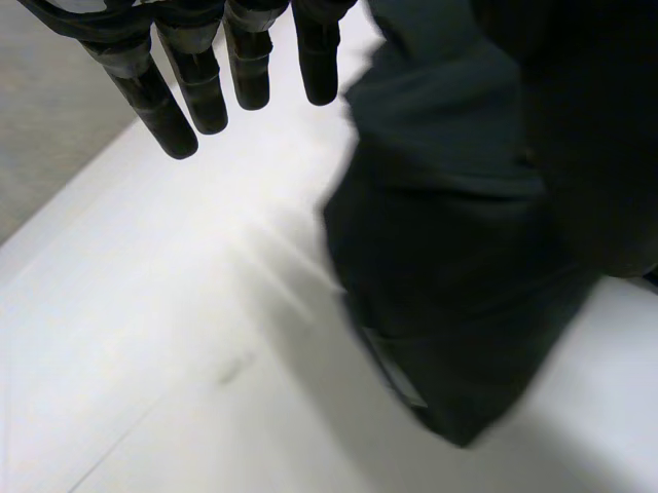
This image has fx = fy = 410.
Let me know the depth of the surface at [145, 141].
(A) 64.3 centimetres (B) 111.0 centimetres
(A)
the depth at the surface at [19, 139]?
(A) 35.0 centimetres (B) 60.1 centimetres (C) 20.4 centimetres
(B)
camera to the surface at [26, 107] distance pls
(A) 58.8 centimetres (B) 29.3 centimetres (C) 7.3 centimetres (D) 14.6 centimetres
(A)
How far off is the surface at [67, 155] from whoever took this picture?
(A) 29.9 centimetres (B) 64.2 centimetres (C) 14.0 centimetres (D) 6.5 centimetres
(B)
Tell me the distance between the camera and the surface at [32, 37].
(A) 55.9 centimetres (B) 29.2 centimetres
(A)
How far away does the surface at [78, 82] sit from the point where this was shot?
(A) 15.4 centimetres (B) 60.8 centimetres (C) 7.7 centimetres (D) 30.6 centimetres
(B)
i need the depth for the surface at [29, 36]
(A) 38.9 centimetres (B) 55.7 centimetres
(B)
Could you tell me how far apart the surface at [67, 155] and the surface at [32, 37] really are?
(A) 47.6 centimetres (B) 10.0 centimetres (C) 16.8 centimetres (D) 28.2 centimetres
(C)
